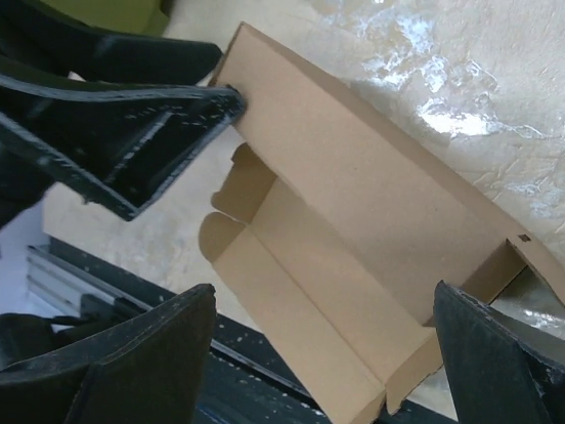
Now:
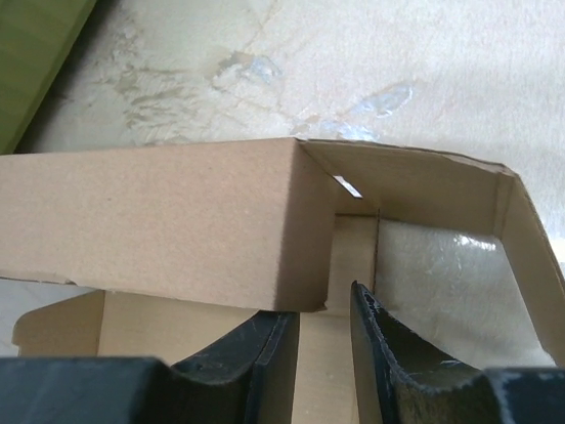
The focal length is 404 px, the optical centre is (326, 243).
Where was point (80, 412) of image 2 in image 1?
on the gripper
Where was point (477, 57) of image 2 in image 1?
out of view
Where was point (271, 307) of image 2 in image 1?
on the gripper
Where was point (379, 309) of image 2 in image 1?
on the gripper
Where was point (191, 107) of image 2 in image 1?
out of view
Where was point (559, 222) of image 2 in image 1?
out of view
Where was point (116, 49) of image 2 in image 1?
out of view
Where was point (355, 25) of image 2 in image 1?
out of view
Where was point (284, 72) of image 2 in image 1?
out of view
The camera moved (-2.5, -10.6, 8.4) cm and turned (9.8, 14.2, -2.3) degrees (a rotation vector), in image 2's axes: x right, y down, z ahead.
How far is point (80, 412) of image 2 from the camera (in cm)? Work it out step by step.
Same point in image 1: it moves with the camera, so can't triangulate
Depth by eye ~ 3.1 cm
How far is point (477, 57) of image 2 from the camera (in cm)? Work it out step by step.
Same point in image 1: out of view, so can't triangulate
Depth by eye ~ 18.4 cm
